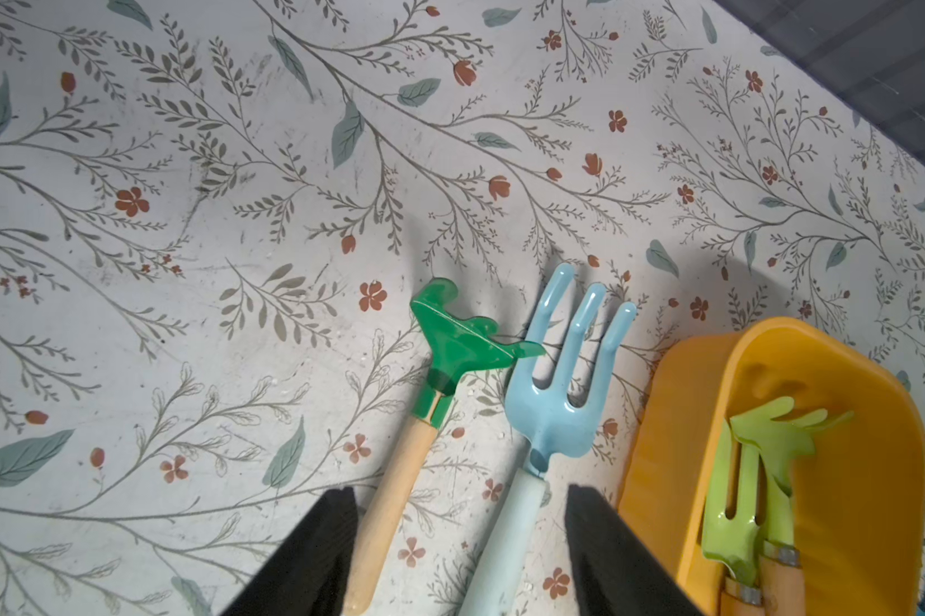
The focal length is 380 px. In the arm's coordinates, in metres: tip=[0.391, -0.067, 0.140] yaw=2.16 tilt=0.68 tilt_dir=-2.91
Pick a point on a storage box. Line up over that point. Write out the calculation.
Storage box: at (669, 451)
Spot straight below the gripper: (399, 428)
Error right in the image: about 0.152 m
Error up in the image: about -0.016 m
Image right, in the arm's axes = (cos(yaw), sin(yaw)) = (cos(2.16), sin(2.16)) = (-0.556, 0.831)
Image up, in the arm's axes = (-sin(yaw), cos(yaw)) = (-0.831, -0.556)
Move = error right * image right + error up * image up = 0.152 * (-0.556, 0.831) + (-0.016) * (-0.831, -0.556) = (-0.071, 0.135) m
Target = tip + move = (0.391, -0.067) + (-0.071, 0.135) = (0.320, 0.068) m
Distance to move = sqrt((-0.071)^2 + 0.135^2) = 0.153 m
Lined up already (within 0.02 m)? 0.153 >= 0.02, so no
